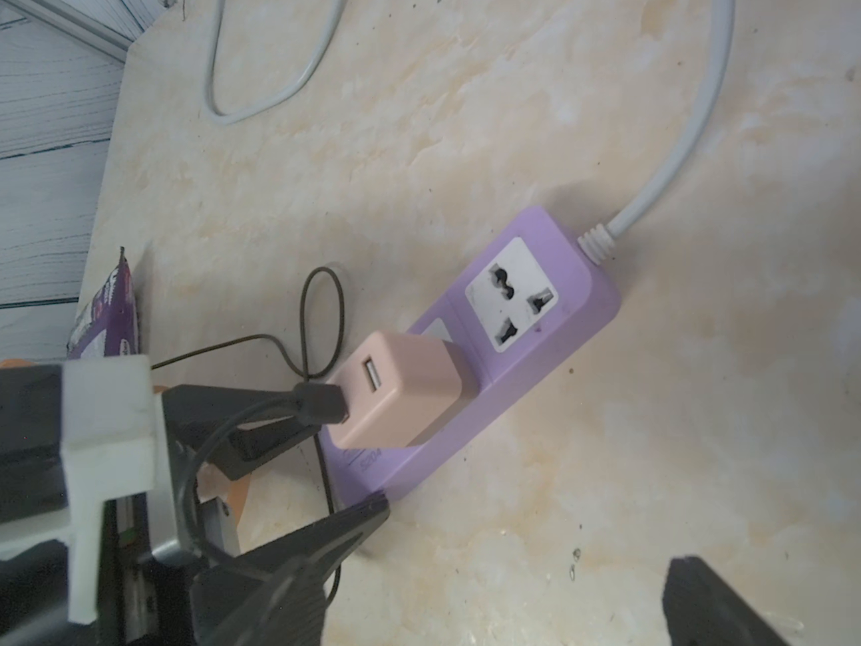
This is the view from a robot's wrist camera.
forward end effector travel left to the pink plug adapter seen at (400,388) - 7 cm.
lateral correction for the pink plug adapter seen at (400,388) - Left.
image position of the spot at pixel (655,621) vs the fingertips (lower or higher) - Lower.
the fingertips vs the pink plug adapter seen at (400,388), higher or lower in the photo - Lower.
